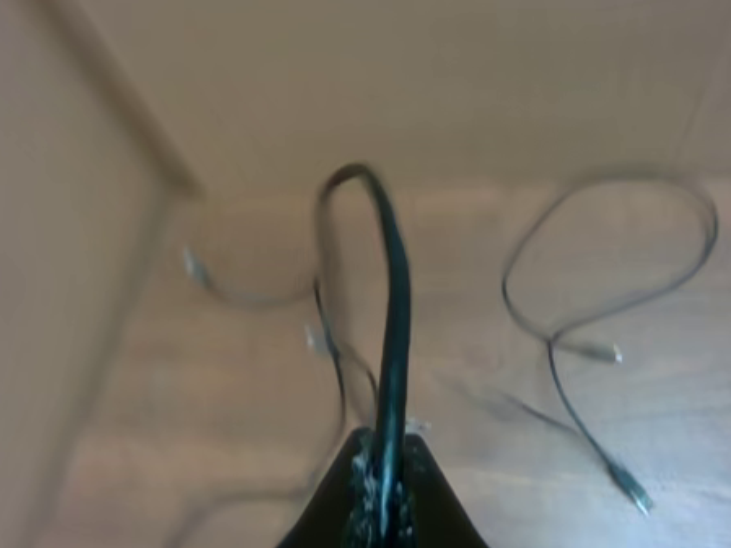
The spot at column 261, row 220 sits 782 mm from the camera.
The distance separating the spot at column 450, row 21 and the spot at column 267, row 69 is roughly 220 mm.
The spot at column 230, row 436 and the spot at column 373, row 384 are 175 mm apart.
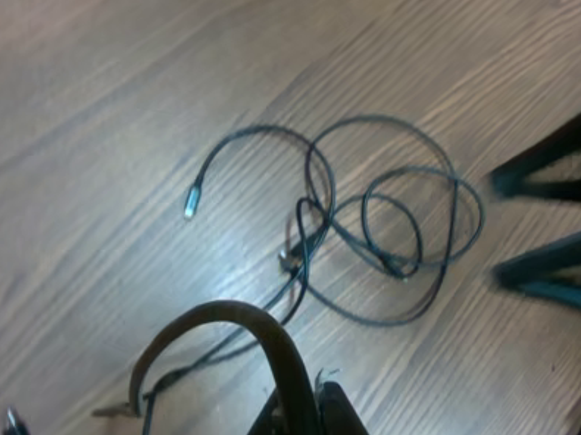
The spot at column 567, row 118 sits 580 mm from the camera.
The distance separating the spot at column 63, row 375 and the spot at column 164, row 293 is roughly 106 mm.
The spot at column 69, row 300 and the spot at column 567, row 118 are 594 mm apart.
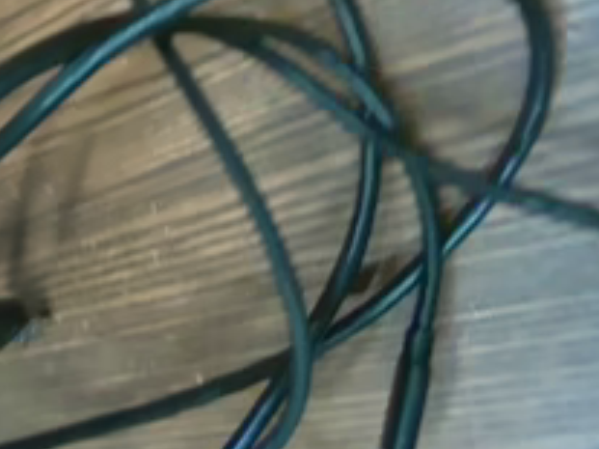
The spot at column 539, row 183 sits 224 mm from the camera.
The distance separating the spot at column 539, row 183 and the spot at column 319, row 172 is roughly 49 mm.
The spot at column 70, row 354 and the spot at column 449, row 215 are 126 mm apart.
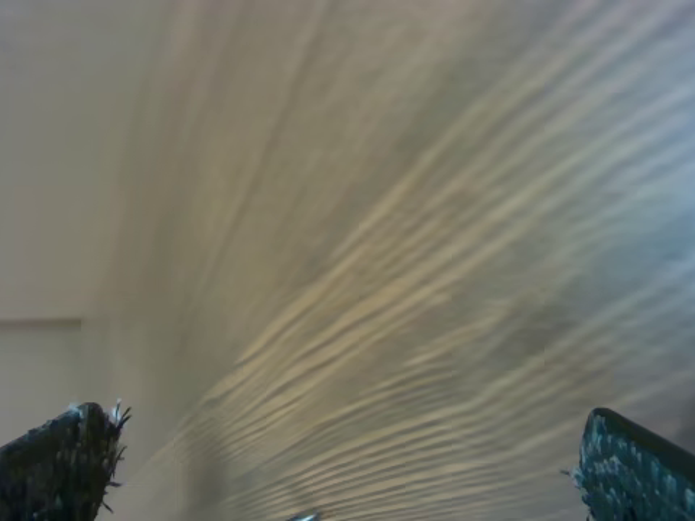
The spot at column 391, row 135 sits 208 mm from the camera.
The distance separating the spot at column 391, row 135 and the spot at column 546, row 35 is roughly 76 mm.
The spot at column 481, row 161 and the spot at column 49, row 471 are 151 mm apart.
